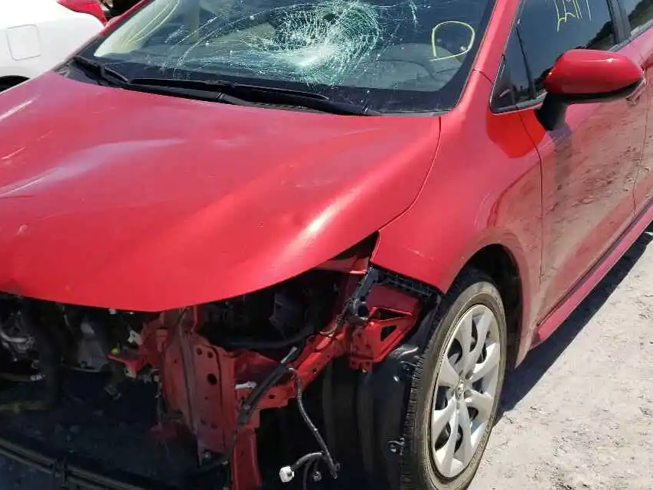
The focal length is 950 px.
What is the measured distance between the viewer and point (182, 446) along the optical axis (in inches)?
103

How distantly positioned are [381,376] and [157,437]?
2.08 feet

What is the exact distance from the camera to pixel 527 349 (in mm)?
3350

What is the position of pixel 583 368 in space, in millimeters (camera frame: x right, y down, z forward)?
(1048, 501, 3898)

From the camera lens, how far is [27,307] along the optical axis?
2638 millimetres

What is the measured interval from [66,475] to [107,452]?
0.26m

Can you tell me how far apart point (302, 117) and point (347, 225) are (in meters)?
0.58

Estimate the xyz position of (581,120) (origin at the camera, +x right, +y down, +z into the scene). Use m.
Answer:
(0.94, -0.46, 3.46)

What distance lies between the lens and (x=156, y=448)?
106 inches

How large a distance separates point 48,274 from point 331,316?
2.41ft

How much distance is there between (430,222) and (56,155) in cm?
116

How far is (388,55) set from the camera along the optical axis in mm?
3172

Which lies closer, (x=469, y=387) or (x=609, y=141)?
(x=469, y=387)

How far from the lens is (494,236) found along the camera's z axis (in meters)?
2.85

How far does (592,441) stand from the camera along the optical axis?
3.41 m

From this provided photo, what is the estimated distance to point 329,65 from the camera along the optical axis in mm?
3191

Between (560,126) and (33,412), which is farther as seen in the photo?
(560,126)

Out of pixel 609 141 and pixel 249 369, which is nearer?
pixel 249 369

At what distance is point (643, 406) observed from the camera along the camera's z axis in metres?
3.64

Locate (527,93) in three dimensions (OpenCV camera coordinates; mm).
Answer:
(681, -512, 3180)

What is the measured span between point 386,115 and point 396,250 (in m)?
0.53

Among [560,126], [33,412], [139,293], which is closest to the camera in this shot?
[139,293]

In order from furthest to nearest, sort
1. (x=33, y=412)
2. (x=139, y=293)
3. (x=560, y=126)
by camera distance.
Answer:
(x=560, y=126) > (x=33, y=412) > (x=139, y=293)
